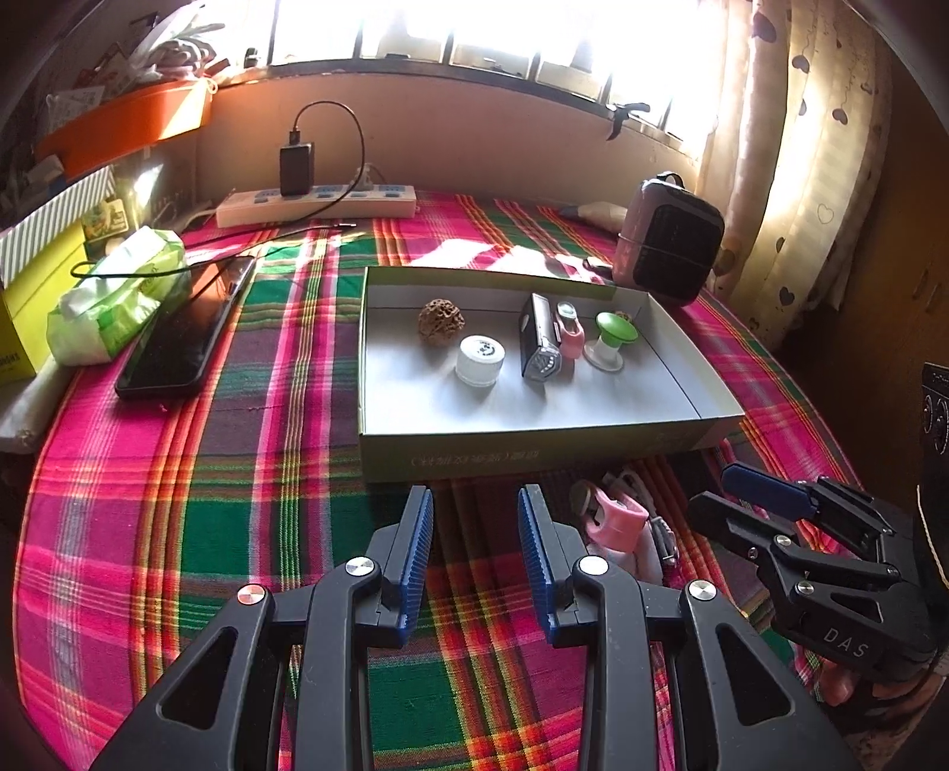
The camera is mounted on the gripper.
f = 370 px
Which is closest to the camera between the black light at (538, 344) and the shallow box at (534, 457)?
the shallow box
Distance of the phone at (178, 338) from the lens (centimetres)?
18.7 cm
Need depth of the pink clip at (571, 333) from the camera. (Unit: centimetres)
25.2 cm
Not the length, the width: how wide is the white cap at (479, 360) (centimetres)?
2.7 cm
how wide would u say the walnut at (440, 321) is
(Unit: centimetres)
2.7 cm
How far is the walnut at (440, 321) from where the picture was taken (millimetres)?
218 mm
